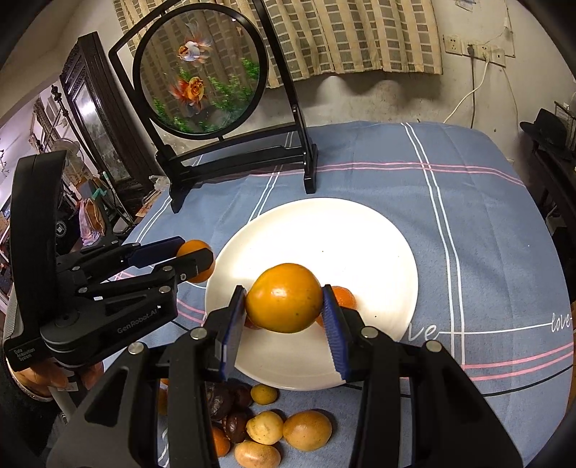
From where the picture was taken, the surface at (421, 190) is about 297 mm away.
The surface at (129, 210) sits 1614 mm from the camera.
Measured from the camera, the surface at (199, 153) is 448 mm away.
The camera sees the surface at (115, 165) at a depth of 1277 mm.
